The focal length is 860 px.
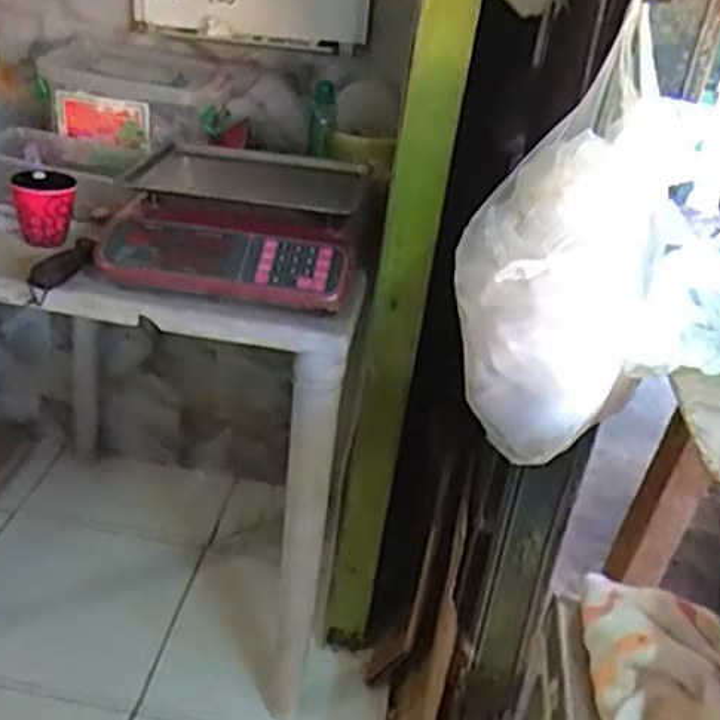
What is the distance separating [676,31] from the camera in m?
0.87

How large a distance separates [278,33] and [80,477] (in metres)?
0.95

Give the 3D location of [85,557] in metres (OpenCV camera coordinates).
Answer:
(-0.506, 0.364, 1.589)

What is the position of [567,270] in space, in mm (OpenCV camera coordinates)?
(190, -82, 794)

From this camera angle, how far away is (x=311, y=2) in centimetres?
141.7

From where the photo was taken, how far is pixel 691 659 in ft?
2.03

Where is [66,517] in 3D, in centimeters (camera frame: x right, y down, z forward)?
(-57.0, 30.5, 167.2)

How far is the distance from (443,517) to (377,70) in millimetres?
762

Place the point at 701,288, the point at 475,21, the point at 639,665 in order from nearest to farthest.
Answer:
the point at 639,665, the point at 701,288, the point at 475,21

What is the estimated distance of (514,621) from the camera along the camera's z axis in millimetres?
1255

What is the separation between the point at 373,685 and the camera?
140.6 cm

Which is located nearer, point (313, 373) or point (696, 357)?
point (696, 357)

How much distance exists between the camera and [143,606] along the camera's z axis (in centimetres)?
145.1

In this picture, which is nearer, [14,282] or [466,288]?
[466,288]

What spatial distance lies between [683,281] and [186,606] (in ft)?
3.31

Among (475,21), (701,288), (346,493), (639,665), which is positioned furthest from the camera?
(346,493)

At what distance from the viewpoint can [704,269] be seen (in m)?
0.82

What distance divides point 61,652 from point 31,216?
2.369 ft

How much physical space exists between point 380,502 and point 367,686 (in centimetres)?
30.6

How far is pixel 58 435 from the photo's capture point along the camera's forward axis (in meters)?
1.80

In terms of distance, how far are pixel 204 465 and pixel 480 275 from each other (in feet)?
3.74

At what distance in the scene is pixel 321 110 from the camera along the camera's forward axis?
1.33m

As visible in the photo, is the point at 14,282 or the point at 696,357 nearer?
the point at 696,357
